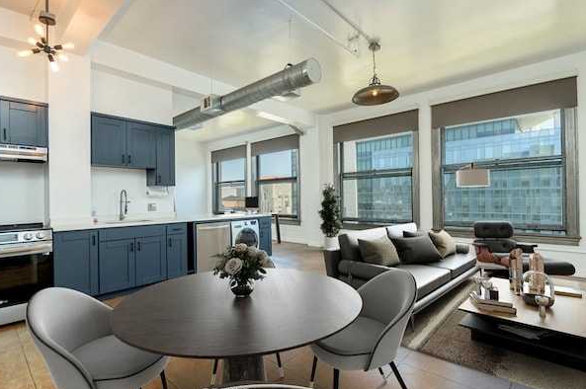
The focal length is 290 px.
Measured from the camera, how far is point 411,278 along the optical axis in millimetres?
1686

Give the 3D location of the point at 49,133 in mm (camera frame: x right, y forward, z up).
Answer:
(-2899, 3416, 723)

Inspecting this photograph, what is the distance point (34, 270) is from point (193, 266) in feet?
6.10

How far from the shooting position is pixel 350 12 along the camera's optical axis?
3.19m

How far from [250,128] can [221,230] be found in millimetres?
4409

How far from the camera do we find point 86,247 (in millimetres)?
3256

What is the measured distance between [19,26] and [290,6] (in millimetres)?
3054

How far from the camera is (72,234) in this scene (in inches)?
125

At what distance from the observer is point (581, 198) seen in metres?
4.33

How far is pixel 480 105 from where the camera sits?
508 centimetres

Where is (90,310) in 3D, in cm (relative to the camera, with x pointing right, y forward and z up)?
(-114, 162, -65)

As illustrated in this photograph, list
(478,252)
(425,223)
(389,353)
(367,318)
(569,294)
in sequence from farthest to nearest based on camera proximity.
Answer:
(425,223), (478,252), (569,294), (367,318), (389,353)

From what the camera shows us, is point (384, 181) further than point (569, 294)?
Yes

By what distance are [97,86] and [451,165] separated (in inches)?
233

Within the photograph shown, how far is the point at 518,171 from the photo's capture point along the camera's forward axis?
4863 mm

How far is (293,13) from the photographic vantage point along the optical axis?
311 cm

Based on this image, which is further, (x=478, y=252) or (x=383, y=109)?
(x=383, y=109)

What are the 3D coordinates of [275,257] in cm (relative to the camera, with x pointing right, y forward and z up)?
(-37, 605, -130)

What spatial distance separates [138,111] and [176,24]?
1.65 metres

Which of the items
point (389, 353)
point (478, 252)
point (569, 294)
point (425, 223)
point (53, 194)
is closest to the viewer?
point (389, 353)

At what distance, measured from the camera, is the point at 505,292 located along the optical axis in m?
2.72

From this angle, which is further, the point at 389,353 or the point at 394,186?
the point at 394,186

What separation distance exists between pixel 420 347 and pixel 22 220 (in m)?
4.50
